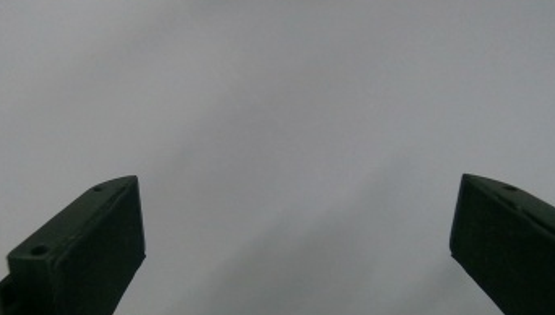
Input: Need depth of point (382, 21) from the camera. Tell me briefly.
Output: Looks like 0.185 m.
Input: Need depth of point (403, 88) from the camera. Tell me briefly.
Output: Looks like 0.164 m.
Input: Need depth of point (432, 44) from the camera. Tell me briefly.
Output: Looks like 0.173 m.
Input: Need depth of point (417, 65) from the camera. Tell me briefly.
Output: Looks like 0.169 m.
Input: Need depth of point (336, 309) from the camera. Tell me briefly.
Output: Looks like 0.124 m.
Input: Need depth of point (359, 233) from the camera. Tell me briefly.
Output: Looks like 0.136 m.
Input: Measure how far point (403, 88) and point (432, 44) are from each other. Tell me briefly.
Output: ~0.029 m
